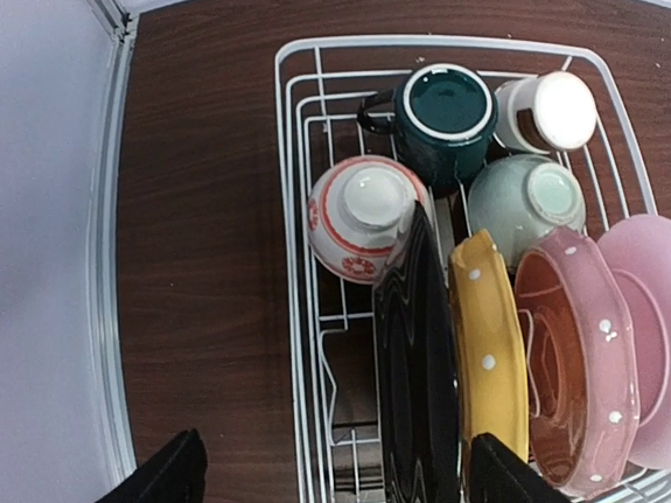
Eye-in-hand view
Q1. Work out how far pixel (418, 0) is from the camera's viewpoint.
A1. It's 44.0 centimetres away.

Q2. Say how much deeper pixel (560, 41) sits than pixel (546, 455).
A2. Around 20.0 centimetres, I think.

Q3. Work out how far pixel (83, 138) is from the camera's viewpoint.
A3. I'd say 40.0 centimetres.

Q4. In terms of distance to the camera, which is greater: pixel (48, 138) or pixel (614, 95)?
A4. Pixel (48, 138) is deeper.

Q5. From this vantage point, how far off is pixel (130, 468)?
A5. Roughly 31.8 centimetres.

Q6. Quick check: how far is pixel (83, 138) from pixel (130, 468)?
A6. Close to 38.1 centimetres.

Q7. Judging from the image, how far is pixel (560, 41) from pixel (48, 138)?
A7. About 64.7 centimetres apart.

